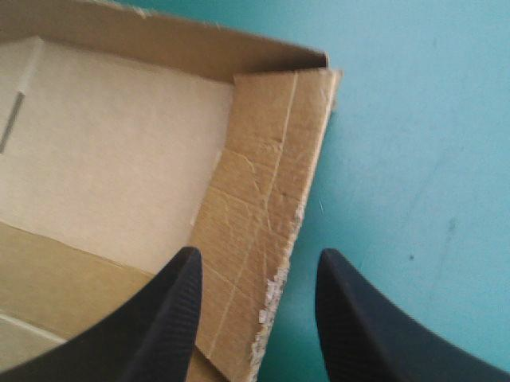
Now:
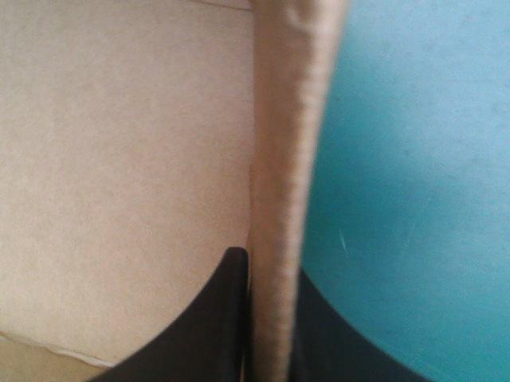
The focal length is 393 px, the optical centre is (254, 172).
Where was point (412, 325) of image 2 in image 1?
[361, 249]
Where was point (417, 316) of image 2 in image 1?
[363, 243]
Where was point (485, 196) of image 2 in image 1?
[387, 179]
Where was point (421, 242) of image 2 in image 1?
[362, 203]
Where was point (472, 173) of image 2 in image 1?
[380, 168]
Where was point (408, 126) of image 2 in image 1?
[351, 148]
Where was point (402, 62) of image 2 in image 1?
[345, 121]
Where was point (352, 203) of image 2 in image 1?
[328, 186]
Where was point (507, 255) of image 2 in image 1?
[401, 207]
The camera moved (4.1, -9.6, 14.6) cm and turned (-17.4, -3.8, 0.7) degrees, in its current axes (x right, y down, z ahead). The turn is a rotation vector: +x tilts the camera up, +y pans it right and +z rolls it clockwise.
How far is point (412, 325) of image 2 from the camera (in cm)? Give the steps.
Same point in image 1: (361, 249)
Lens distortion: small
Corrected for the turn = (361, 249) rotated by (17.4, 3.8, -0.7) degrees = (388, 127)
Disparity in y = 127 - 325 = -198 px
Pixels from centre = 127 - 172 = -45 px
Depth = (focal length * move down - pixels from centre * move ahead) / disparity = (393 * (-9.6) - (-45) * 14.6) / (-198) = (-3772.8 - (-657)) / (-198) = -3115.8 / (-198) = 15.7 cm
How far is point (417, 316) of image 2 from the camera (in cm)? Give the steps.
Same point in image 1: (363, 243)
Lens distortion: small
Corrected for the turn = (363, 243) rotated by (17.4, 3.8, -0.7) degrees = (391, 121)
Disparity in y = 121 - 316 = -195 px
Pixels from centre = 121 - 172 = -51 px
Depth = (focal length * move down - pixels from centre * move ahead) / disparity = (393 * (-9.6) - (-51) * 14.6) / (-195) = (-3772.8 - (-744.6)) / (-195) = -3028.2 / (-195) = 15.5 cm
